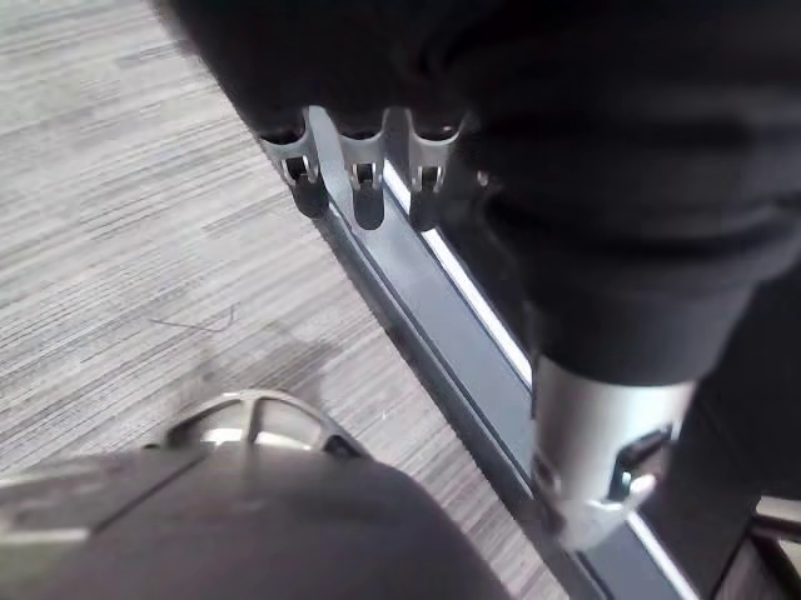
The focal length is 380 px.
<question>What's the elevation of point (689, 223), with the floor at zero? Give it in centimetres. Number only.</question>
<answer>53.9</answer>
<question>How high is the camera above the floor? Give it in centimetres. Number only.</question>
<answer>57.6</answer>
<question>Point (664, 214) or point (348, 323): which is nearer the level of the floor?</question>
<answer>point (348, 323)</answer>
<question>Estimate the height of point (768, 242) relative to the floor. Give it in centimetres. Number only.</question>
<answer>54.0</answer>
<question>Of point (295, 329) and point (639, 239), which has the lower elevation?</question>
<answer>point (295, 329)</answer>
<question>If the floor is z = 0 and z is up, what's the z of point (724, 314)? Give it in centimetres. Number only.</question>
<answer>52.9</answer>
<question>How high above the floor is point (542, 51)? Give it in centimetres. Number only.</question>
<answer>54.3</answer>
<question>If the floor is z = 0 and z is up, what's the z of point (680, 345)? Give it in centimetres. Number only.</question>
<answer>52.3</answer>
